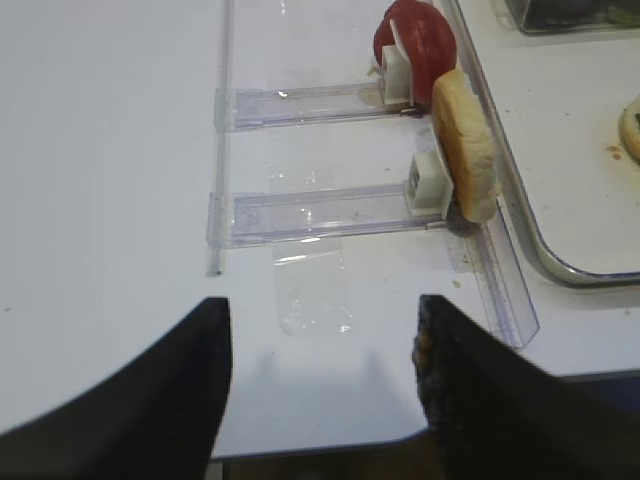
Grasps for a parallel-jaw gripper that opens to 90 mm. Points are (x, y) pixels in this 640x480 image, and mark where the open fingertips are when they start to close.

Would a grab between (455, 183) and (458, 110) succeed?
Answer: No

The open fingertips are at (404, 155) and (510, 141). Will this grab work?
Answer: Yes

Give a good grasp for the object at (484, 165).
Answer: [[401, 151], [511, 139]]

